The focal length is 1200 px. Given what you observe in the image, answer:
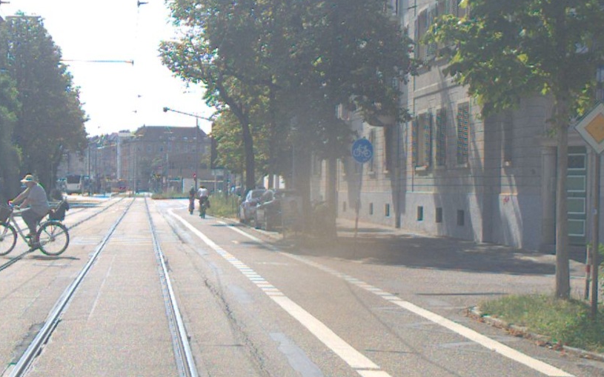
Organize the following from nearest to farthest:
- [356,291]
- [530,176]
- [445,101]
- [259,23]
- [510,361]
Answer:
[510,361]
[356,291]
[530,176]
[445,101]
[259,23]

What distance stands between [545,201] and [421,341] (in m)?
18.2

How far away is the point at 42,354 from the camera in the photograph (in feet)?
36.2

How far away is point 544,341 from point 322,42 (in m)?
20.0

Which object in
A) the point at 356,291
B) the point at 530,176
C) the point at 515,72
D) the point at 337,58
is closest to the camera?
the point at 515,72

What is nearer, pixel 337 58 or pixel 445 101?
pixel 337 58

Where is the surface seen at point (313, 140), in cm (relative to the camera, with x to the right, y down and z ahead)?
(32, -130, 3377)

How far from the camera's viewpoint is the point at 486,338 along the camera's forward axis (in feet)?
43.6

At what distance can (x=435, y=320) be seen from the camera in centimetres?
1491

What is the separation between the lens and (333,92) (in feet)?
107

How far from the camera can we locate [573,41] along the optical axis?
628 inches

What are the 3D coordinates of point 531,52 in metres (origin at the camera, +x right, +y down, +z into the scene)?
(2.89, -1.63, 15.50)

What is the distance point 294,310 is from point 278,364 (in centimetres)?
469

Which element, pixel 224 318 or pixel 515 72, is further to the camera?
pixel 515 72

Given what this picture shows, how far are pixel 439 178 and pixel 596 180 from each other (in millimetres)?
9832

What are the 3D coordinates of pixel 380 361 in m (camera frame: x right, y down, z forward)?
(0.70, 1.47, 10.80)

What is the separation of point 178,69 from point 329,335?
146ft

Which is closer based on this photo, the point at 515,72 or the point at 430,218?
the point at 515,72

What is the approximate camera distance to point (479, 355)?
1179 cm

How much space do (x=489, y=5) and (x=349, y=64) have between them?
1823 cm

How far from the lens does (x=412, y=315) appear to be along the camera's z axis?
594 inches

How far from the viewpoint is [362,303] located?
16.7 metres

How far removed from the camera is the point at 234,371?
10.1 meters
